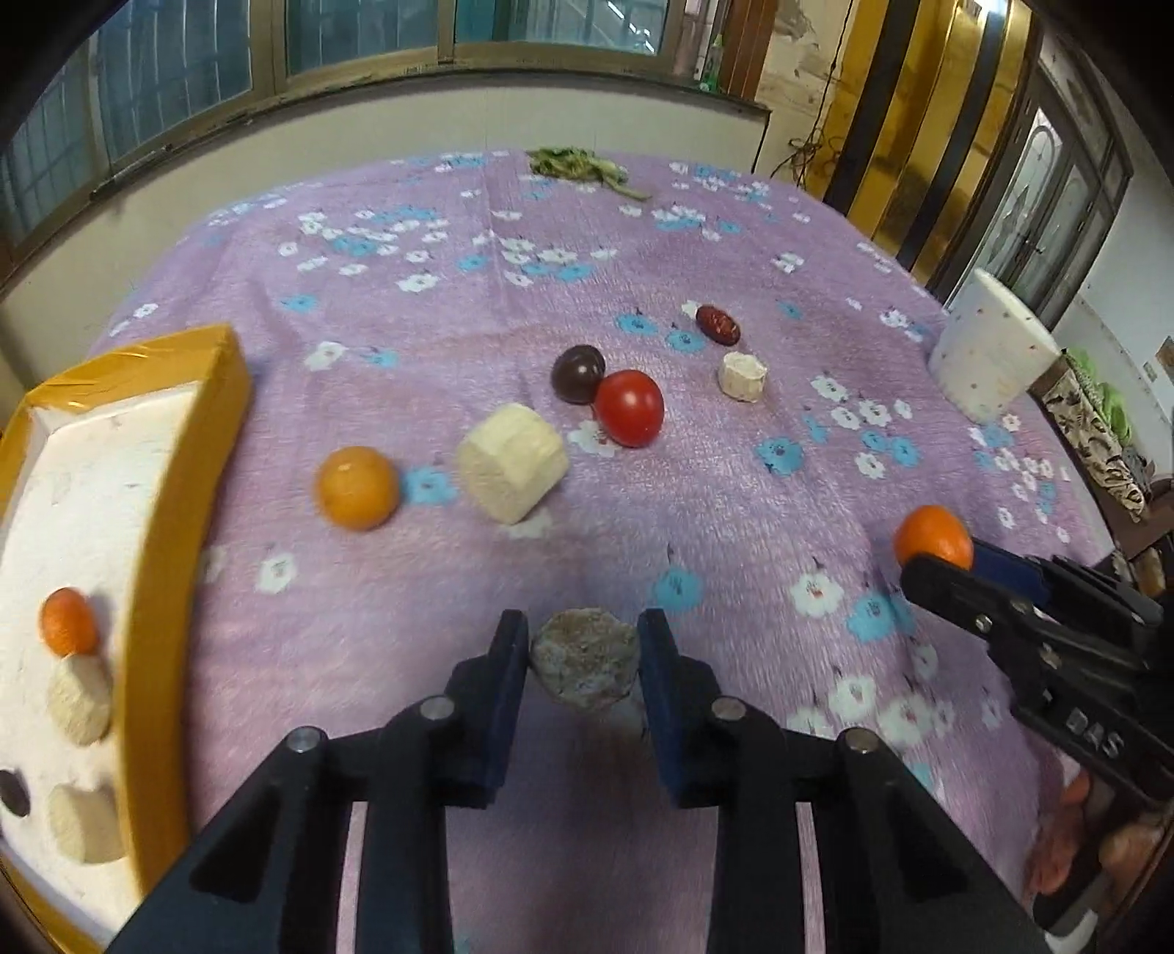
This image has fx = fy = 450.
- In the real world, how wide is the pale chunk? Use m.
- 0.041 m.
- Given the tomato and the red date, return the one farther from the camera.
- The red date.
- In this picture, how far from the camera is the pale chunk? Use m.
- 0.149 m.
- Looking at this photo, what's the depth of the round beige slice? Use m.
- 0.108 m.
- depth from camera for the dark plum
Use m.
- 0.191 m.
